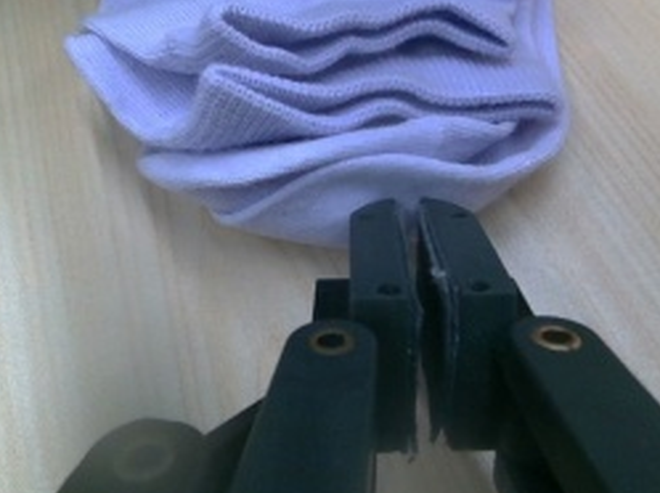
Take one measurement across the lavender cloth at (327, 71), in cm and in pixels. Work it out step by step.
Real span ≈ 8.5 cm
Edge pixels: (83, 71), (557, 71)
Span in the image = 557 - 83 = 474 px
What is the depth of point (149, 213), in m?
0.12
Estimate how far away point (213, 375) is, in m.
0.11
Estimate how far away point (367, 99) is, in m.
0.10
